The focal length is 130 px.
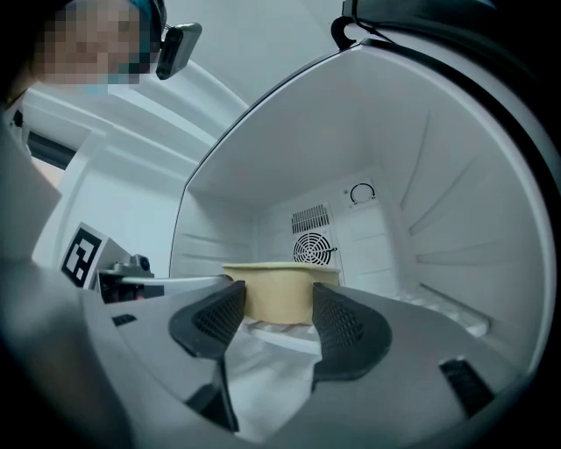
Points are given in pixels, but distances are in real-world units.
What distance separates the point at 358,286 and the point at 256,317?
19.2cm

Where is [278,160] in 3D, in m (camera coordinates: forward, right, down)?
(0.215, -0.005, -0.103)

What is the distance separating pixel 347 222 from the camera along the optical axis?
0.239m

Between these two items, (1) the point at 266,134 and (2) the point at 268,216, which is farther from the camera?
(2) the point at 268,216

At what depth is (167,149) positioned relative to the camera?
70.2cm

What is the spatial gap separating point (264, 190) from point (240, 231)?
0.432 feet

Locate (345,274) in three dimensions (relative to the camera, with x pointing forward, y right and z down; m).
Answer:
(0.216, 0.117, 0.098)

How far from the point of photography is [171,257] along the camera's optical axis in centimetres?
20.8

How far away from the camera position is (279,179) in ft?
0.856

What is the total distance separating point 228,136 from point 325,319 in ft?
0.770

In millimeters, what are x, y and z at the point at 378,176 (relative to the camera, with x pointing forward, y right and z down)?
(210, 183, -83)

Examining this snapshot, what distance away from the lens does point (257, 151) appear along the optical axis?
7.66 inches

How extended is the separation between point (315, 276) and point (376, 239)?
0.172 meters

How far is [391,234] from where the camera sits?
0.186m

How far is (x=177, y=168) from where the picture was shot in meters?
0.752

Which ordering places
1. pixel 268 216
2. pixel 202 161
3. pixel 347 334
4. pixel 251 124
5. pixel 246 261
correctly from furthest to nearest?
pixel 268 216
pixel 246 261
pixel 202 161
pixel 251 124
pixel 347 334

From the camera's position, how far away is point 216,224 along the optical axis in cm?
29.6

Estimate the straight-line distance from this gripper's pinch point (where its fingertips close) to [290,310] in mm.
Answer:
28

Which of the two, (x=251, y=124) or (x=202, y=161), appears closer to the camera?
(x=251, y=124)

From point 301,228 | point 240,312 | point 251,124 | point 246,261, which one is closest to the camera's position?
point 240,312

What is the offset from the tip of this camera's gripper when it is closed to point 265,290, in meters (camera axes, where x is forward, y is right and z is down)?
(-0.014, -0.005, 0.000)

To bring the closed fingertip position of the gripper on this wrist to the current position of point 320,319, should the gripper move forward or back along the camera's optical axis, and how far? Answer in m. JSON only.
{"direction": "back", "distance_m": 0.030}

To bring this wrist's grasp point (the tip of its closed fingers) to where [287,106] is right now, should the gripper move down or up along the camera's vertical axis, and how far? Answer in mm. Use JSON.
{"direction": "up", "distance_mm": 193}

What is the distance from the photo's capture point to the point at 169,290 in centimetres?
8.2

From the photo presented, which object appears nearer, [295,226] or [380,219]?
[380,219]

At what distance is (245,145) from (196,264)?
0.243 metres

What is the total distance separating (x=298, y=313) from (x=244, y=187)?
0.255 meters
